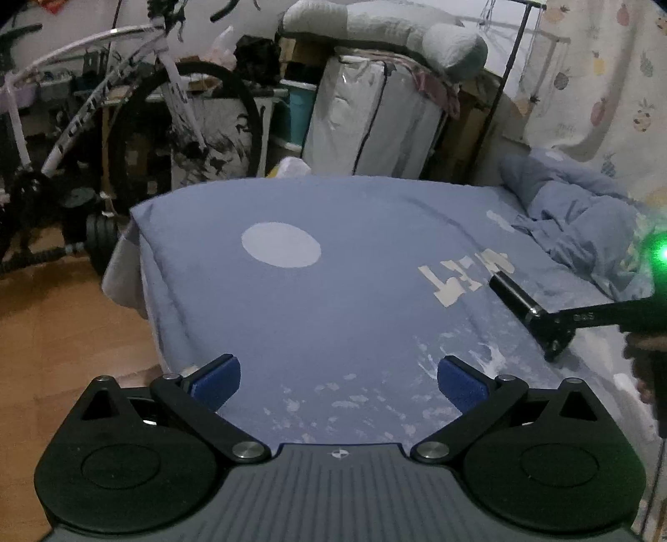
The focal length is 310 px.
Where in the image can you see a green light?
(658,249)

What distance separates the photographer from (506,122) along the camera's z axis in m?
1.18

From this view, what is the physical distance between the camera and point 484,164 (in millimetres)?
1223

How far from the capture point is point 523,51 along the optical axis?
0.97 m

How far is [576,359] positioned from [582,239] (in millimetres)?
414

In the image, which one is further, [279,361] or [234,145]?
[234,145]

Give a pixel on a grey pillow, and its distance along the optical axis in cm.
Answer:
[384, 33], 78.9 cm

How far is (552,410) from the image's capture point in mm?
66

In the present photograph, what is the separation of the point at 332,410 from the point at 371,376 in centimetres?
4.8

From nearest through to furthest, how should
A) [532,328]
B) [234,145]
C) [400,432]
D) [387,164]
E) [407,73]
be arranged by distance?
[400,432], [532,328], [407,73], [387,164], [234,145]

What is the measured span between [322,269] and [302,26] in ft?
3.31

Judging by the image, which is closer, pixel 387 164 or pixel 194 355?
pixel 194 355

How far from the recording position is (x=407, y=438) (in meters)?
0.21

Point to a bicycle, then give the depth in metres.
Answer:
[124,104], 0.667 metres

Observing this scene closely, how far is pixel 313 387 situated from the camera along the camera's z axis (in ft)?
0.75

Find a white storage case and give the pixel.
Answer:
(375,121)

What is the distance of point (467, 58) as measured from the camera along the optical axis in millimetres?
626

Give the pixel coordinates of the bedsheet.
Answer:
(333, 292)

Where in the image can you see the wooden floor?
[62,333]

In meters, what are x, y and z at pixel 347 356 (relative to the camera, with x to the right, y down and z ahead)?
(0.002, 0.060, 0.258)

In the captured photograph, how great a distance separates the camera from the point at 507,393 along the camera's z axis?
82 millimetres

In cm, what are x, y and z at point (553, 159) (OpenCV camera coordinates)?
(78.3, -47.1, 91.1)

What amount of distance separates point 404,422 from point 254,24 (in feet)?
5.44
